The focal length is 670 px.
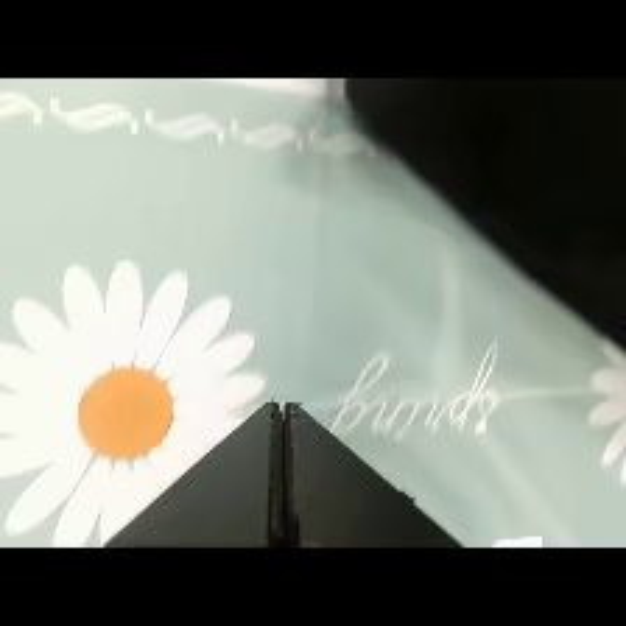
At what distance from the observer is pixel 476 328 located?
0.33m

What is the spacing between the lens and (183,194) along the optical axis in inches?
10.52

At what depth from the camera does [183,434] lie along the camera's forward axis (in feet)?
0.92

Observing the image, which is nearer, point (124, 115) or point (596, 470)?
point (124, 115)

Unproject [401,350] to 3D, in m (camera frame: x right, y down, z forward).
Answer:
(0.052, 0.013, 0.317)

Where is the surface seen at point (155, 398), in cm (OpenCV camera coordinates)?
(-5.5, 3.0, 27.3)

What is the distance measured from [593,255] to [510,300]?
58 millimetres

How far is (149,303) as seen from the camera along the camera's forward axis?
0.27m

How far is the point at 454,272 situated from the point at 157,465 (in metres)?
0.16

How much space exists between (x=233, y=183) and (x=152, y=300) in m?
0.06

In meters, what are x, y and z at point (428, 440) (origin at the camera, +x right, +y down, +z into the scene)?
(0.067, 0.057, 0.330)

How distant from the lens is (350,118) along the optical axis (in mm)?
292

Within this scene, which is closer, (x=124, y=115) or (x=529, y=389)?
(x=124, y=115)

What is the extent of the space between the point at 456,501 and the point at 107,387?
187 mm

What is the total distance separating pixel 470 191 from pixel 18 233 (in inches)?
7.98

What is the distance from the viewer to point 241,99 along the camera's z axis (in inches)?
10.70

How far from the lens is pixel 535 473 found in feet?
1.18

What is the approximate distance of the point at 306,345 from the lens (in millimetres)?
297

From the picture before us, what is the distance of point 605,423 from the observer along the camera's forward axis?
0.38 meters
